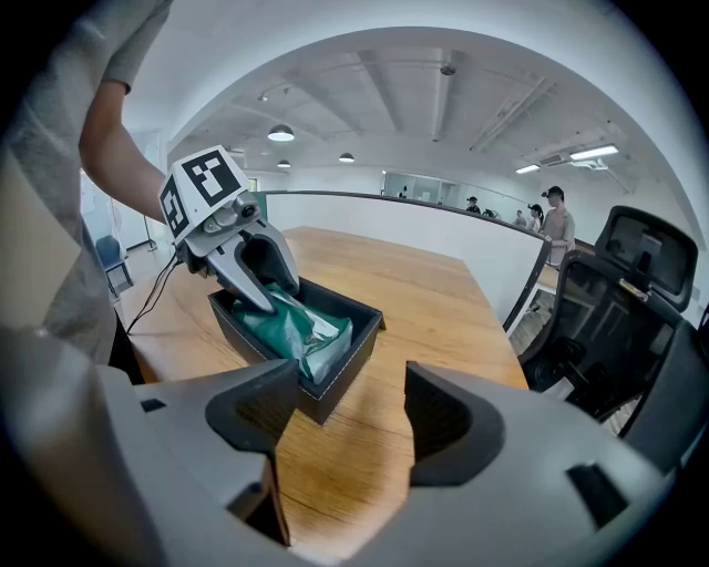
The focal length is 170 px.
I want the one farther from the camera, pixel <481, 142> or the walls at <332, 378>. pixel <481, 142>
Is it pixel <433, 172> or pixel <484, 310> that's farther from the camera? pixel <433, 172>
Is pixel <366, 257> at a shallower depth than pixel <277, 305>? Nope.
